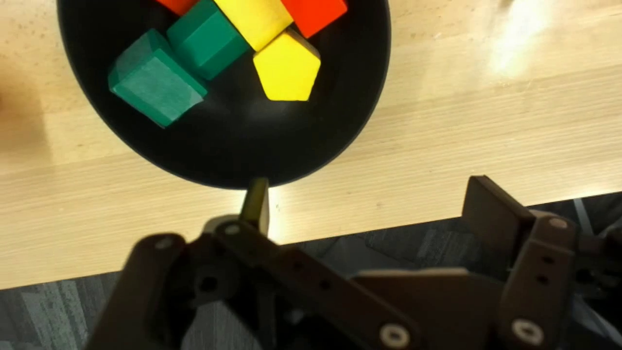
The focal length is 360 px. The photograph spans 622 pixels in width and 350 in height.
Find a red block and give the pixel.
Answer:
(179,5)

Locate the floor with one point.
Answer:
(427, 238)

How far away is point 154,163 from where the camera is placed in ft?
0.734

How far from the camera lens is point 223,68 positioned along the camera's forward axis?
0.241m

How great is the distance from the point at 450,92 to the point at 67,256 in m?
0.383

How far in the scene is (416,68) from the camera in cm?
26.2

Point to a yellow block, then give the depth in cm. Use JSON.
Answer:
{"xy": [252, 19], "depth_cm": 21.0}

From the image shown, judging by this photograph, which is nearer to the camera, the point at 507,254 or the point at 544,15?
the point at 507,254

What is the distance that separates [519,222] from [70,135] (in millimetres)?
316

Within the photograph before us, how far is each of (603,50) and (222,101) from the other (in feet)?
0.913

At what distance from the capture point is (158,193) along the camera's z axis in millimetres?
316

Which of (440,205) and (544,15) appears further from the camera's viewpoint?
(440,205)

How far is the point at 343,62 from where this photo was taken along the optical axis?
0.240m

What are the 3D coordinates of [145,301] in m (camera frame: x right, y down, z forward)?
(-0.038, 0.029, 0.082)

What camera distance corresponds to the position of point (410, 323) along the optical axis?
7.0 cm

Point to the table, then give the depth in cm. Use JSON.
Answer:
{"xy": [413, 186], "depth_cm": 31.4}

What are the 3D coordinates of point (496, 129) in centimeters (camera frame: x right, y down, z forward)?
(14.8, -3.8, 28.6)

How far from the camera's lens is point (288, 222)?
0.333 metres

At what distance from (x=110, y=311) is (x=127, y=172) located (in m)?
0.254

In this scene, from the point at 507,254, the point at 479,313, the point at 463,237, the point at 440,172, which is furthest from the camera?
the point at 463,237

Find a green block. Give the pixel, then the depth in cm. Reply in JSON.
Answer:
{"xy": [157, 93], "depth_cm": 21.4}

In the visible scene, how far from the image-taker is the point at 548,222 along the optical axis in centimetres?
11.7
